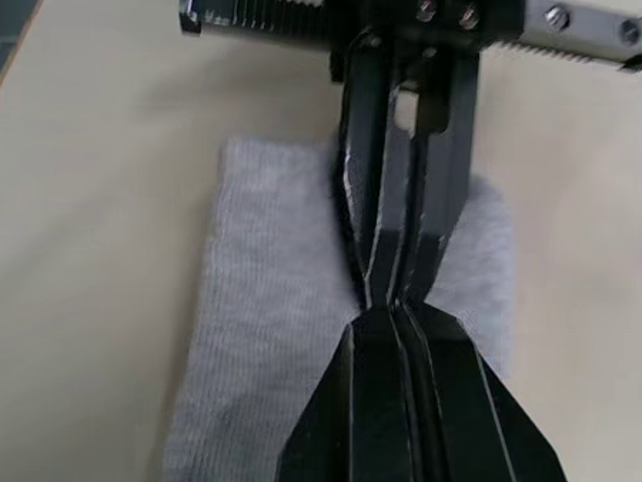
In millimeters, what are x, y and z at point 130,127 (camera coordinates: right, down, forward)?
(-57, -34, 172)

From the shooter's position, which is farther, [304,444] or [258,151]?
[258,151]

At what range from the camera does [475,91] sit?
5.46 inches

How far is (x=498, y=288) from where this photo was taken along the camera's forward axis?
0.143m

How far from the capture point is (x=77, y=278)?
0.139 m

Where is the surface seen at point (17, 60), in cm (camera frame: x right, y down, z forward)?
(-9.9, -5.9, 19.0)

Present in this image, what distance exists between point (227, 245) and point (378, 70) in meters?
0.056

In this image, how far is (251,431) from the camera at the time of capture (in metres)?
0.113

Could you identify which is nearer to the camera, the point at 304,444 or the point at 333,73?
the point at 304,444

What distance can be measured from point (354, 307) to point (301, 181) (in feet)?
0.134

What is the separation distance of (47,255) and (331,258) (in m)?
0.071

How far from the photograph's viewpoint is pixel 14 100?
0.179m

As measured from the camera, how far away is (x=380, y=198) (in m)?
0.132

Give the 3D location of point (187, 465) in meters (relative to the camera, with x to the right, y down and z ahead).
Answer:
(-0.026, 0.044, 0.109)

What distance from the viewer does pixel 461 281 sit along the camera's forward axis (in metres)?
0.142

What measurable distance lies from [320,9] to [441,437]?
0.116 m

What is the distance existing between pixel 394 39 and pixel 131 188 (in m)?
0.081

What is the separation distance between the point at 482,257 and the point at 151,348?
0.087 metres

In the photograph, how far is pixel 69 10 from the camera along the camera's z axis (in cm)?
20.8

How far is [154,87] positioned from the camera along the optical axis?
0.186 meters

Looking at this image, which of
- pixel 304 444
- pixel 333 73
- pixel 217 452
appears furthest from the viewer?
pixel 333 73

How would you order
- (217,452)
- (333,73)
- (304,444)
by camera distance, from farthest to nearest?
(333,73), (217,452), (304,444)
